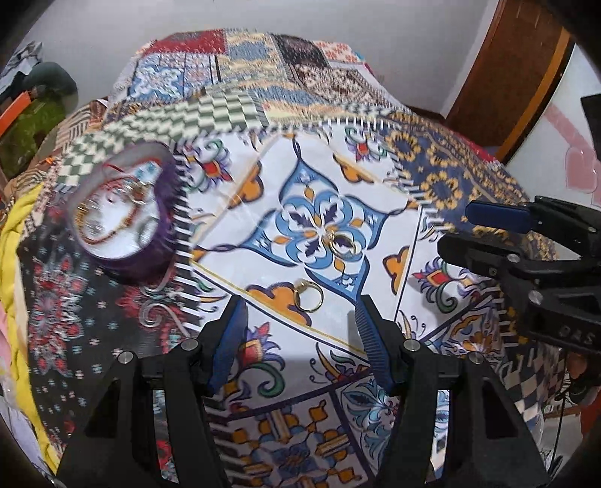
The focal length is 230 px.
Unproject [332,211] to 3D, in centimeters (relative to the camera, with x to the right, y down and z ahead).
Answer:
(2.4, -2.4, 17.7)

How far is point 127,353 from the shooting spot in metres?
0.06

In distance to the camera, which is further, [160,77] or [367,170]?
[160,77]

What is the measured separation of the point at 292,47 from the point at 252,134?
56.1 cm

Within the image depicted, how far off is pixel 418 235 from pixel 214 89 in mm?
418

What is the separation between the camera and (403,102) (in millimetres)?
1593

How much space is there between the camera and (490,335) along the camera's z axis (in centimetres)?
11.0

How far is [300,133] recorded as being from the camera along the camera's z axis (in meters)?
0.19

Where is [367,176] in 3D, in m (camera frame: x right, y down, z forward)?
(0.059, -0.058, 0.194)

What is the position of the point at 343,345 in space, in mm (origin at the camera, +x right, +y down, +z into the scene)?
(25, 61, 124)

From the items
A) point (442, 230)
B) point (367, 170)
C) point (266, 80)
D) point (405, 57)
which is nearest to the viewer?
point (442, 230)

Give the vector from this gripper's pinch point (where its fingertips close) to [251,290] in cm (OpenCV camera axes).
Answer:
(-3.0, -0.6, 0.4)

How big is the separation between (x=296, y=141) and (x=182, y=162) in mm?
97

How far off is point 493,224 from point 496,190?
0.326 ft

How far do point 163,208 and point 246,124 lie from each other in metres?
0.11

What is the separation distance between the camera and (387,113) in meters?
0.30

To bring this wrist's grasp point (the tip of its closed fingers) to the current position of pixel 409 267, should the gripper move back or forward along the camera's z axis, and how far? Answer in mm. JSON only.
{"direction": "forward", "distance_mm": 30}

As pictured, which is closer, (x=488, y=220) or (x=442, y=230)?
(x=488, y=220)

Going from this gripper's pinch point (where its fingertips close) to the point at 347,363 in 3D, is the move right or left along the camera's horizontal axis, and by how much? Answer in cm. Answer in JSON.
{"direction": "right", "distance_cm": 2.7}

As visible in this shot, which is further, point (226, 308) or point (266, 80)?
point (266, 80)

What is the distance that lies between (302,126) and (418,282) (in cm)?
16.8

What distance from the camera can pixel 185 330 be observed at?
11.4 cm

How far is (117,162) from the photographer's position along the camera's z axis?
0.429ft

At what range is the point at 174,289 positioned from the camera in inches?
5.01

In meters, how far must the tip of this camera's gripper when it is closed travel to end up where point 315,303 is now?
0.01

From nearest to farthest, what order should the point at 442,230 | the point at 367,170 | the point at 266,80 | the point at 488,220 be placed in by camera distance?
the point at 488,220 < the point at 442,230 < the point at 367,170 < the point at 266,80

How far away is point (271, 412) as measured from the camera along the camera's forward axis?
0.10 metres
